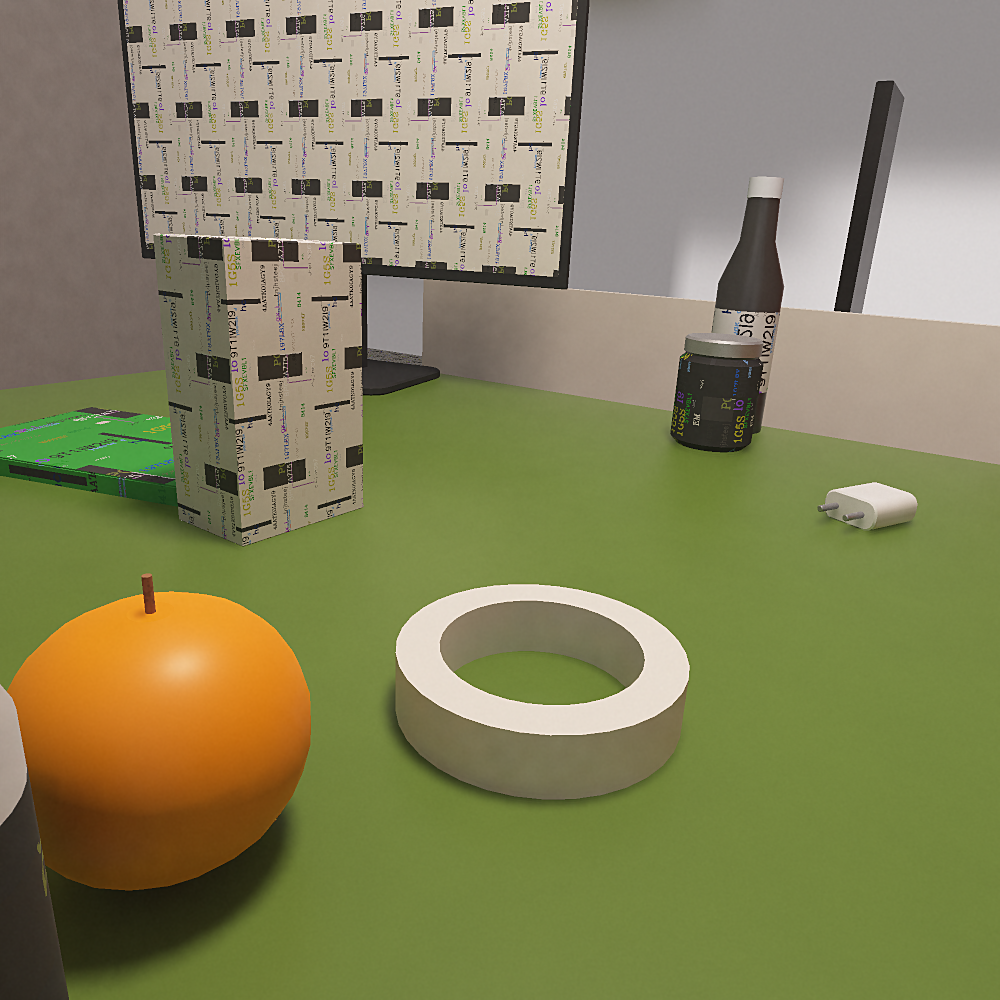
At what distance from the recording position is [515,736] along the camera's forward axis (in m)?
0.235

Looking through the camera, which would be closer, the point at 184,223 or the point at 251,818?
the point at 251,818

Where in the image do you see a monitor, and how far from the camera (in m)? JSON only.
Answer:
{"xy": [364, 133], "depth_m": 0.823}

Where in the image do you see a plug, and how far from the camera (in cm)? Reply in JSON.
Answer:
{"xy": [869, 506], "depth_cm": 48.8}

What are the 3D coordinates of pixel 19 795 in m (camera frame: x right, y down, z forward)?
(-0.081, 0.050, 0.129)

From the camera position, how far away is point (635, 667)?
295 mm

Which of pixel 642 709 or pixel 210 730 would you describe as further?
pixel 642 709

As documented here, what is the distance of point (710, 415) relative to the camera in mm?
654

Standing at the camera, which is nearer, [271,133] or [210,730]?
[210,730]

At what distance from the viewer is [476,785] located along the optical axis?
24.5cm

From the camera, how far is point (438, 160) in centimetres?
80.0

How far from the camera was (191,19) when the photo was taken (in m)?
0.862

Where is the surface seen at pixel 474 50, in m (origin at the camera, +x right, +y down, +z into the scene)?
(-0.025, -0.444, 0.755)

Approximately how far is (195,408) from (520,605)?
8.62 inches

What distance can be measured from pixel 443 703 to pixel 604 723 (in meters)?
0.052

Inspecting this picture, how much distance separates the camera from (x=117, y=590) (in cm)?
36.3

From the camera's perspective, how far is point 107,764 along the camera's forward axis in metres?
0.169

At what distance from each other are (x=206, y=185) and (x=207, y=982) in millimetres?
930

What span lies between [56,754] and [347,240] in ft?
2.569
